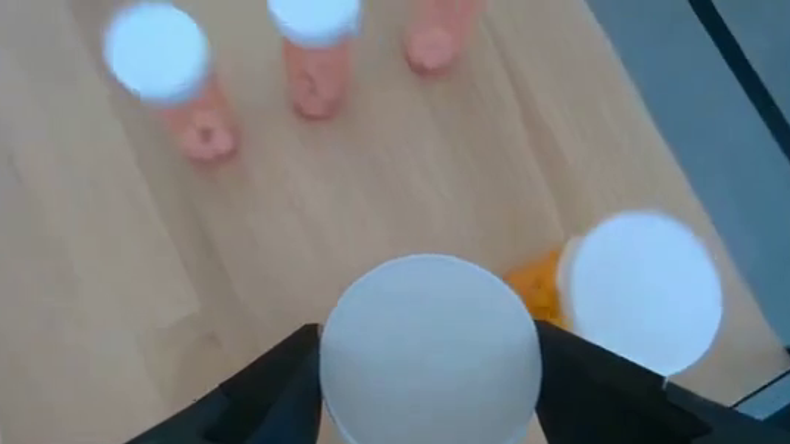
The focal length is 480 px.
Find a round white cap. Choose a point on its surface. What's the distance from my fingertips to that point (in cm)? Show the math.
Where the fingertips would meet: pixel (428, 344), depth ≈ 10.9 cm
Round white cap: pixel (641, 286), depth ≈ 13.0 cm
Forward = object depth - fingertip depth = 13.0 - 10.9 = 2.1 cm
Right of the fingertips ≈ 6.0 cm
Down from the fingertips ≈ -1.2 cm
Total distance = √(forward² + right² + down²) = √(2.1² + 6.0² + (-1.2)²) = 6.5 cm
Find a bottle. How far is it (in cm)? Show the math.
Position in the image: (156, 49)
Edge pixels: (150, 105), (209, 52)
Span in pixels = √((209 - 150)² + (105 - 52)²) = 79 px
Real span ≈ 2.3 cm
Distance from the camera = focal length × real span / span in pixels = 480 × 2.3 / 79 = 14.0 cm
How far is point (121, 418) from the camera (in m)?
0.307
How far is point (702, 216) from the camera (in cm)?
20.9
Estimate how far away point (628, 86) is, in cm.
21.5
